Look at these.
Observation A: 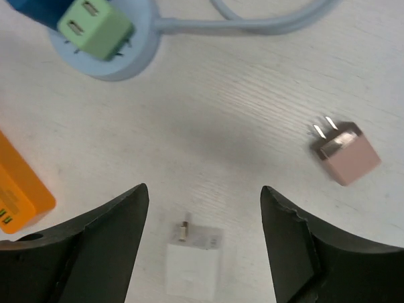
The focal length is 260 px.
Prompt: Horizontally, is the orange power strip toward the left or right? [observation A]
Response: Left

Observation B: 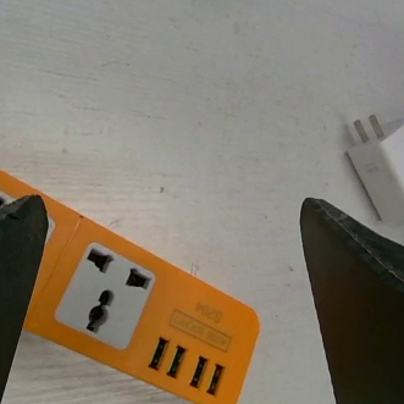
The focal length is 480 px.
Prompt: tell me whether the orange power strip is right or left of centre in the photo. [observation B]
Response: Left

